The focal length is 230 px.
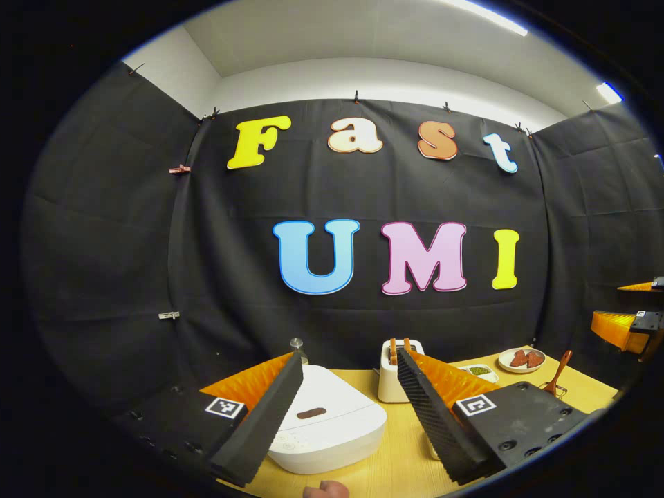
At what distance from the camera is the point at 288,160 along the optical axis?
2.825ft

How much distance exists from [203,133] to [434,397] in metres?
1.353

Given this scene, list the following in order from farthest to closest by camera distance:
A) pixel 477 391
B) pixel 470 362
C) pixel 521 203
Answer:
pixel 521 203
pixel 470 362
pixel 477 391

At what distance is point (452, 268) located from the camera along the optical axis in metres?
0.766

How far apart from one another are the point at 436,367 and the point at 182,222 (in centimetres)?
106.8

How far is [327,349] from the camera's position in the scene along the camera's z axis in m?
0.790

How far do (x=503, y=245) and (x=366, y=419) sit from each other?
0.886 metres

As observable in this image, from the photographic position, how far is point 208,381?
76.9 cm

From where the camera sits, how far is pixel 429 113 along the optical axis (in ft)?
2.727

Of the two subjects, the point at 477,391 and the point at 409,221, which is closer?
the point at 477,391

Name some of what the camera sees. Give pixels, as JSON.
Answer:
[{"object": "white toaster", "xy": [393, 370]}, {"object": "white rice cooker", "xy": [330, 425]}, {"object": "wooden spoon", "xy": [559, 370]}]

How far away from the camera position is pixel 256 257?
83.4cm

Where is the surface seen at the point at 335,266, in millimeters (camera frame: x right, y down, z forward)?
(14, 74, 816)

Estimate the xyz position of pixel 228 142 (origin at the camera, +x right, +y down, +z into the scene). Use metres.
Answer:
(-0.513, -0.592, 0.881)

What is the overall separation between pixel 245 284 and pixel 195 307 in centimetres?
29.3

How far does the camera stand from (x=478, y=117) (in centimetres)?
76.2

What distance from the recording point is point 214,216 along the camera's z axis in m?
0.852

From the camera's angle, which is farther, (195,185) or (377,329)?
(195,185)
